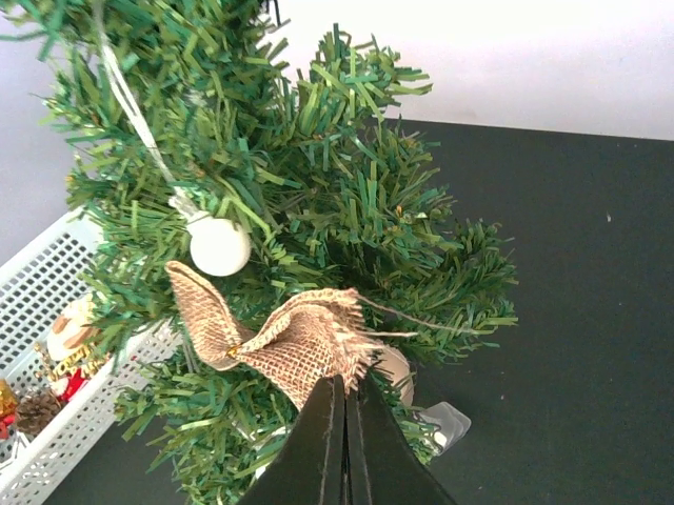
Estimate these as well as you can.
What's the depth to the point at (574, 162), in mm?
533mm
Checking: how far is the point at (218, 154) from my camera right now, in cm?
11.9cm
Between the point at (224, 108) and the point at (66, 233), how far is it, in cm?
55.1cm
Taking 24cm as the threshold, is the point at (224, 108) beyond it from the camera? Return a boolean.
False
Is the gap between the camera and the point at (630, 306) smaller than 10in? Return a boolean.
False
